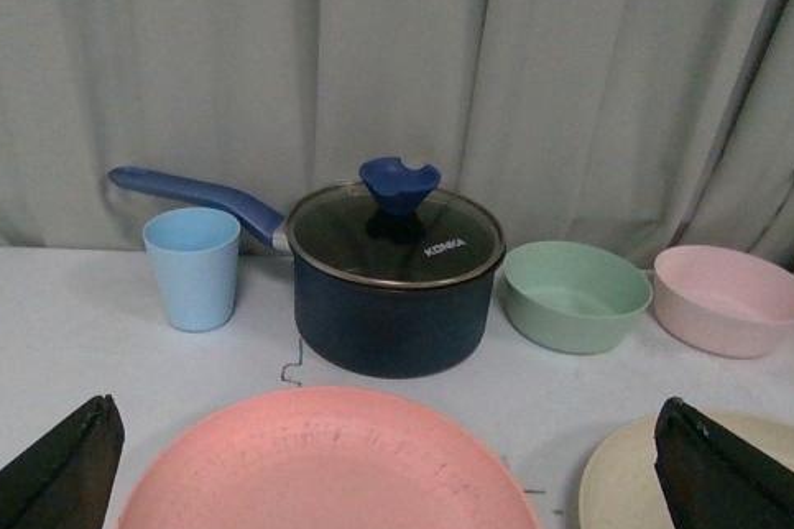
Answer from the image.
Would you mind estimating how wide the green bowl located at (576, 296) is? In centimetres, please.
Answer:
11.7 cm.
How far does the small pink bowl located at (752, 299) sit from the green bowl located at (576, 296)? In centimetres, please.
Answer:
15.4 cm.
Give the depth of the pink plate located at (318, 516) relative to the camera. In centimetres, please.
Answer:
38.7 cm.
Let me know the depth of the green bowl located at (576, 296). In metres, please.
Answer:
0.593 m.
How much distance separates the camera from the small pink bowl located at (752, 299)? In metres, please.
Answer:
0.581 m.
